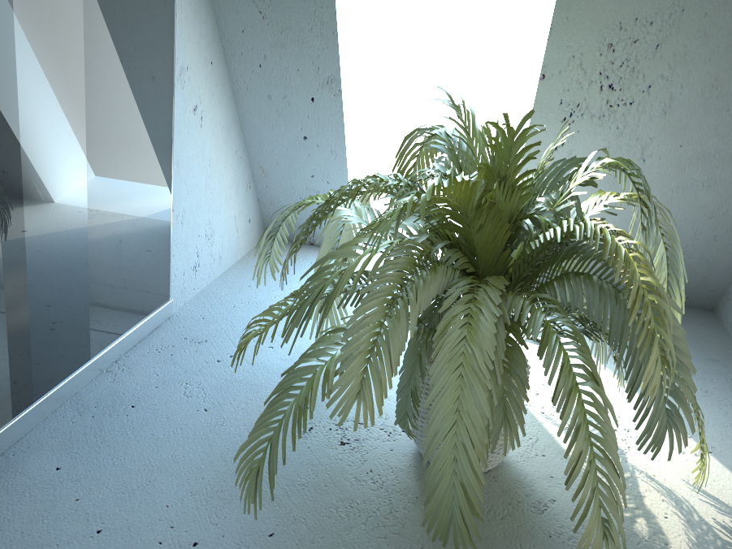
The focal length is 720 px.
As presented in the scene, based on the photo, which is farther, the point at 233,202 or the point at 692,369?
the point at 233,202

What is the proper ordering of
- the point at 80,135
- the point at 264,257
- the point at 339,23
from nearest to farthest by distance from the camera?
the point at 80,135 < the point at 264,257 < the point at 339,23

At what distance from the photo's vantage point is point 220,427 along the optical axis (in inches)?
72.4

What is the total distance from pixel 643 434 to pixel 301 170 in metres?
1.89

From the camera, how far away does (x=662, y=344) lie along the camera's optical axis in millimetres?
1290

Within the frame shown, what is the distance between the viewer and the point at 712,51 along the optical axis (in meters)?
2.10

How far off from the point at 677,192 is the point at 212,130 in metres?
1.67

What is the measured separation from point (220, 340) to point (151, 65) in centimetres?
86

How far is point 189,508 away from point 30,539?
31 centimetres

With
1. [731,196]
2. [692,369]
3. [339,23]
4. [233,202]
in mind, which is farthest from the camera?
[233,202]

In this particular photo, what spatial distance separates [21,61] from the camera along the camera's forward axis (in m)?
1.49

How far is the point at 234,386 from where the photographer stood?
6.70ft

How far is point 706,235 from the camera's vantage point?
2.73m

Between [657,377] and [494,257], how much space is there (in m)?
0.46

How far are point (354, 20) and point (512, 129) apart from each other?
1.37 meters

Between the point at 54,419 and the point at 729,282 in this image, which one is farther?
the point at 729,282

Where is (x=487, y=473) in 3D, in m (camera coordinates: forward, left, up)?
(1.77, -0.30, -0.49)

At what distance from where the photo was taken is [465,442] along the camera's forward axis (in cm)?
130

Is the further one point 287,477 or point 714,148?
point 714,148

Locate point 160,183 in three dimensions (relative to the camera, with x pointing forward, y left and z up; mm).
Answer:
(2210, 628, 279)

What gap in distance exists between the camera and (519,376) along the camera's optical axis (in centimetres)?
148

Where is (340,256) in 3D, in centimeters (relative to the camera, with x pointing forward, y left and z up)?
(150, 5, 4)

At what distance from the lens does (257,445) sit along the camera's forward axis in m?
1.35
